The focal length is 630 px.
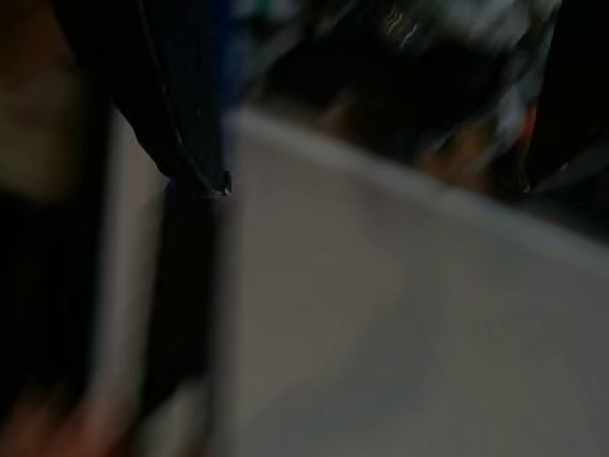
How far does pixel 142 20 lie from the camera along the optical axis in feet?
0.229

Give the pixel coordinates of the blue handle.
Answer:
(222,13)

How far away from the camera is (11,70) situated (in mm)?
874

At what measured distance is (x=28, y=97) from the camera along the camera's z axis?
2.864ft

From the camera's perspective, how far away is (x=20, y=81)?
2.868 feet

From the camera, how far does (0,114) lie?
0.867m

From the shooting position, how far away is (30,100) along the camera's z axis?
0.873 metres

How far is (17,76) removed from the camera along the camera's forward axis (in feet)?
2.867
